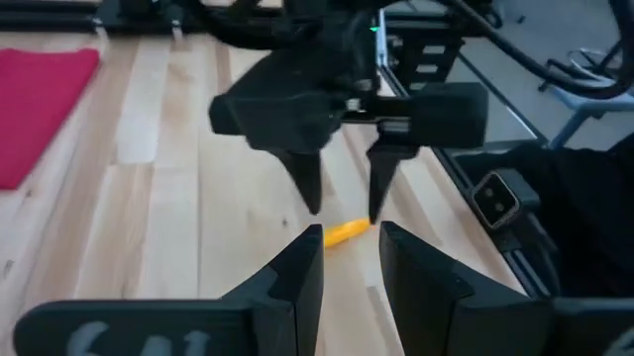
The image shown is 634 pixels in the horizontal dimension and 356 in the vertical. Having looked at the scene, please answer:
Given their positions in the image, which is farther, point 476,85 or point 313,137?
point 476,85

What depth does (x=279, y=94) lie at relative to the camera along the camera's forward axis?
14.6 cm

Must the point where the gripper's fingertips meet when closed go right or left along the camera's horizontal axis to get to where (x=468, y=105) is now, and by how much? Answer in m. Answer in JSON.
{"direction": "right", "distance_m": 0.068}

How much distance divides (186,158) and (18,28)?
15.27 inches

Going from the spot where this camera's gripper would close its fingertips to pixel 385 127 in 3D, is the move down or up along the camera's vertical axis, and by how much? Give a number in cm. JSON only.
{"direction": "up", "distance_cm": 5.3}

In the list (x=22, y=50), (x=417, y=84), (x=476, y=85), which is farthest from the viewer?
(x=417, y=84)

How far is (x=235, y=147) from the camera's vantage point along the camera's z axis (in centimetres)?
36.3

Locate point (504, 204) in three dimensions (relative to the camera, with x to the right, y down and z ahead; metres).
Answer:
(0.173, 0.022, 0.299)

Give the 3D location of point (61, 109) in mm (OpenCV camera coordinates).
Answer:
(-297, -83, 364)

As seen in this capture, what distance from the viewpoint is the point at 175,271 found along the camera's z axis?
0.847ft

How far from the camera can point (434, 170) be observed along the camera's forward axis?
1.242 ft

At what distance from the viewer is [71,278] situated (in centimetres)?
24.4

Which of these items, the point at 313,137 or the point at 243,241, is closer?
the point at 313,137

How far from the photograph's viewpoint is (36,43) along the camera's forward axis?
1.492 feet

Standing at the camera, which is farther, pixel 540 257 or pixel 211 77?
pixel 211 77

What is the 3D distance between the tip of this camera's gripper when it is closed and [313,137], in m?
0.060

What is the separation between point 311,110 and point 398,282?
3.51 inches

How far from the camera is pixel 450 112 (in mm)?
173

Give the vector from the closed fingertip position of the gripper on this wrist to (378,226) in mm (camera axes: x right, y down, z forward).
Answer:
(47, 26, 205)

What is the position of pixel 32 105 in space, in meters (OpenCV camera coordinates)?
(-0.328, -0.086, 0.361)

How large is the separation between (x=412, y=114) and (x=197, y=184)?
8.97 inches

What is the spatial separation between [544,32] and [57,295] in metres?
4.233

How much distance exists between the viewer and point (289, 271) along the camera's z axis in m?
0.070

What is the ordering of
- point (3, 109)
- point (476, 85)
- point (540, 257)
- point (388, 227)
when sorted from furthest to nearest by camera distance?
point (3, 109), point (540, 257), point (476, 85), point (388, 227)

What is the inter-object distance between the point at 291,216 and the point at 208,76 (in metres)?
0.266

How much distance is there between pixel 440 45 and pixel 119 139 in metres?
0.601

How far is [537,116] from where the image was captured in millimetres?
2171
